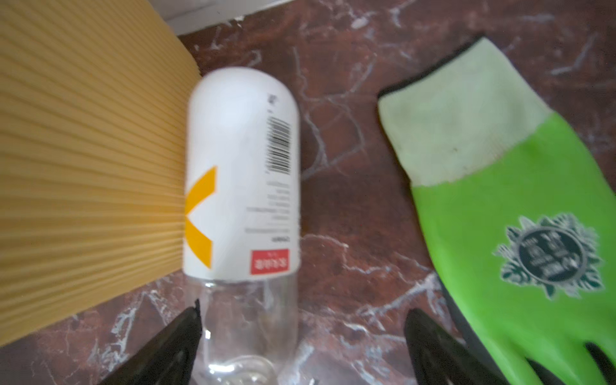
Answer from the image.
What left-right shift would put the TCP in line with the white label @ x=241, y=173 in centimeters?
2.7 to the left

what sideways move puts the gripper in line with the green glove @ x=500, y=206 in centimeters?
11.9 to the right

Shift the hand to face the bin @ x=83, y=143: how much over and up or down in centimeters?
7.9 to the left, 6.7 up

In the tool frame, what's the up-or-down component of the offset to the white label @ x=241, y=173 from the tool axis in centimeters?
4.9 up

